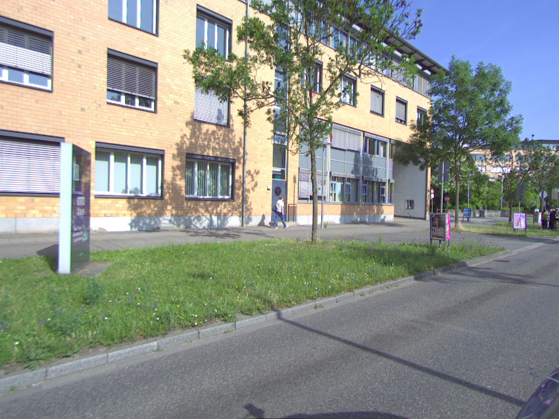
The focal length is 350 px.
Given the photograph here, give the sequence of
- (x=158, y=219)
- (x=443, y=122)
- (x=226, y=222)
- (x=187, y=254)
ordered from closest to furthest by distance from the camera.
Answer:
(x=187, y=254), (x=158, y=219), (x=226, y=222), (x=443, y=122)

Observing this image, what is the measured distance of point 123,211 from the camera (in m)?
13.9

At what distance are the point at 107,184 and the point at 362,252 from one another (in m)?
10.5

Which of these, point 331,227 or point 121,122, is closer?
point 121,122

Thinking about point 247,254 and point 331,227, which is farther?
point 331,227

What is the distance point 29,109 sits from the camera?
11696 mm

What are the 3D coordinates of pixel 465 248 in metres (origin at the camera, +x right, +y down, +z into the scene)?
(5.93, 1.19, 11.09)

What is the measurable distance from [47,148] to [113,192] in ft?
8.79

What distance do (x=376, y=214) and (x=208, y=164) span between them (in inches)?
579

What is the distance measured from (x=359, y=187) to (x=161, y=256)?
62.5 ft

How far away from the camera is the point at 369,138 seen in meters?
29.7

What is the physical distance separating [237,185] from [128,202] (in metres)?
5.45

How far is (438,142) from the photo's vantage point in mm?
18842

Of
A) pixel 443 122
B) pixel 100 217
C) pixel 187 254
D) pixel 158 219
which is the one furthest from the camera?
pixel 443 122

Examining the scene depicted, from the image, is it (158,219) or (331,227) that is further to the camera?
(331,227)

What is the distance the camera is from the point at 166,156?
49.3 ft

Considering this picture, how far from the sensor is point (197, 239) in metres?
12.0

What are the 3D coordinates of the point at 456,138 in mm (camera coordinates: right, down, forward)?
(9915, -3828, 19439)

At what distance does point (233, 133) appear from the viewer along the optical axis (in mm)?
17401

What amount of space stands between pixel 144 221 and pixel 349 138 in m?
15.1

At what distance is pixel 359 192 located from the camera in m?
25.1

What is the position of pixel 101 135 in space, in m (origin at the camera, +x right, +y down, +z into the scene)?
(-6.82, -2.73, 13.25)

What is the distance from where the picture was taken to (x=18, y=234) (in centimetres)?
1161
